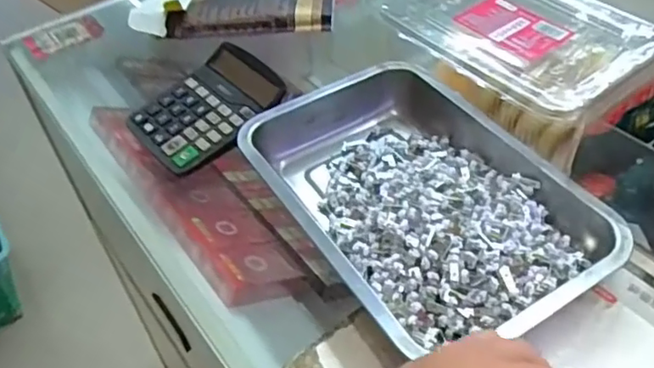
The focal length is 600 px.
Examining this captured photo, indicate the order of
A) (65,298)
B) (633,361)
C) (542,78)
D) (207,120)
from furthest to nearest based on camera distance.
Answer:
1. (65,298)
2. (207,120)
3. (542,78)
4. (633,361)

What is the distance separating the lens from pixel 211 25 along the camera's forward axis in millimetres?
710

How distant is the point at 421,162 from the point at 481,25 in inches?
6.13

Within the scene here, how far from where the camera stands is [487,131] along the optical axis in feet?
1.805

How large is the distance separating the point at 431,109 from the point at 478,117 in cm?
5.0

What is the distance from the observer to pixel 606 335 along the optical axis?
0.448 metres

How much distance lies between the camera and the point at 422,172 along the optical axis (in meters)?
0.539

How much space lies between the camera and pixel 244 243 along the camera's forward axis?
588 mm

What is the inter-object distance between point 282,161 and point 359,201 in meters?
0.091

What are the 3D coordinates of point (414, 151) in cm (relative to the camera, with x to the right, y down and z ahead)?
(8.4, -3.1, 57.4)

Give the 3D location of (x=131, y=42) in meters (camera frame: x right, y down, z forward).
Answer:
(-0.249, -0.181, 0.767)

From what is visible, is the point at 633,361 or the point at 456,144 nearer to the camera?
the point at 633,361

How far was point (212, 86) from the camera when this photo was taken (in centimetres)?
62.2

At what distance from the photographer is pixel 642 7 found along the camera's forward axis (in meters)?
2.431

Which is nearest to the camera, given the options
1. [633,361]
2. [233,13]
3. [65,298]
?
[633,361]

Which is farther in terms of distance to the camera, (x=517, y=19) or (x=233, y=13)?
(x=233, y=13)

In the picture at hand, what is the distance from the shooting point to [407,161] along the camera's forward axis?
1.843ft

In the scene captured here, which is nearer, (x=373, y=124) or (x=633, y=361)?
(x=633, y=361)

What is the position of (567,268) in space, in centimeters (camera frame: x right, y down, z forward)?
(18.3, 6.4, 45.3)

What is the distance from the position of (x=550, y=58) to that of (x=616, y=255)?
20.2 centimetres

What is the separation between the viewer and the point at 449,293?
0.444 metres

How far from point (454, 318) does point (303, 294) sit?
0.182m

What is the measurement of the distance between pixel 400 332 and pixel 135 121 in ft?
1.138
